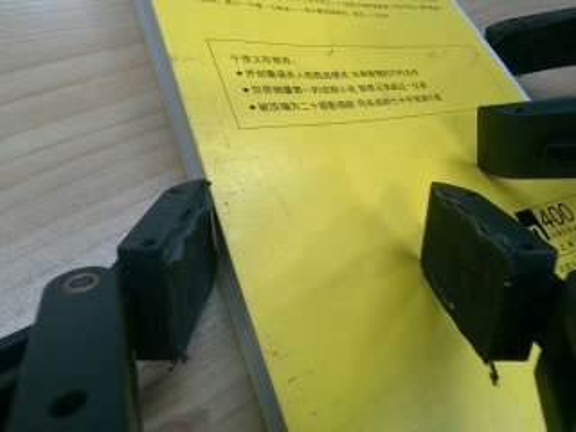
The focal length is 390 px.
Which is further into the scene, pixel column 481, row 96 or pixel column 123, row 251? pixel column 481, row 96
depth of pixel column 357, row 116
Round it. 13 centimeters
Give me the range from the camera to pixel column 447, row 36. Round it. 17 centimeters
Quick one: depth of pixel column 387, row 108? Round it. 13 centimeters
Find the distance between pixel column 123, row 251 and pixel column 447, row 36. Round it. 16 centimeters
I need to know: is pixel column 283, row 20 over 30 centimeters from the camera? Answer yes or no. no
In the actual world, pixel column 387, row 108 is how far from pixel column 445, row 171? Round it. 3 centimeters
